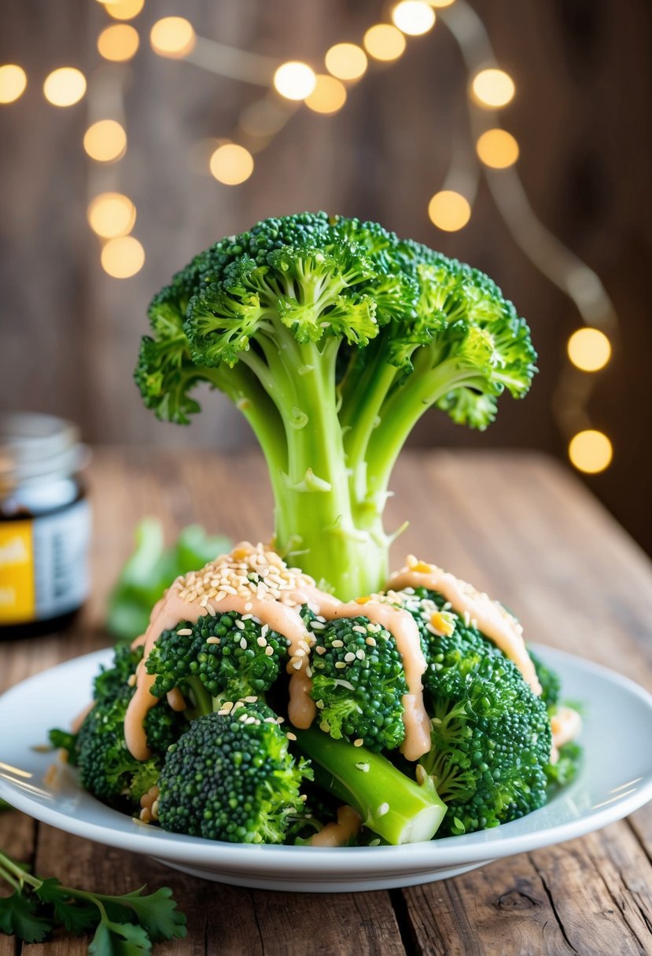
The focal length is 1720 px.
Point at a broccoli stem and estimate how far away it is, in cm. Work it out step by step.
Location: (375, 788)
Edge pixels: (294, 731), (436, 831)
Size in the image = sqrt((436 - 294)^2 + (831 - 731)^2) = 174 px
Actual size ≈ 5.4 cm
Depth = focal length * actual size / size in the image = 1720 * 5.4 / 174 = 53.4 cm
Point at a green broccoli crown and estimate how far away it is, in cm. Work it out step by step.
Location: (479, 724)
Edge pixels: (439, 593), (508, 821)
Size in the image = sqrt((508 - 439)^2 + (821 - 593)^2) = 238 px
Actual size ≈ 7.6 cm
Depth = focal length * actual size / size in the image = 1720 * 7.6 / 238 = 54.9 cm
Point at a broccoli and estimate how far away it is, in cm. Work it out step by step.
Location: (333, 367)
Edge pixels: (167, 287), (483, 428)
Size in the image = sqrt((483 - 167)^2 + (428 - 287)^2) = 346 px
Actual size ≈ 11.7 cm
Depth = focal length * actual size / size in the image = 1720 * 11.7 / 346 = 58.2 cm
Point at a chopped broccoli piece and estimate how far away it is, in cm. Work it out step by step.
Location: (231, 778)
Edge pixels: (159, 809), (291, 755)
Size in the image = sqrt((291 - 159)^2 + (809 - 755)^2) = 143 px
Actual size ≈ 4.3 cm
Depth = focal length * actual size / size in the image = 1720 * 4.3 / 143 = 51.7 cm
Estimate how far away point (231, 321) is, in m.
0.548
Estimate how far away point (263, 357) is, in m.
0.592
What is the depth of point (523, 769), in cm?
55.5
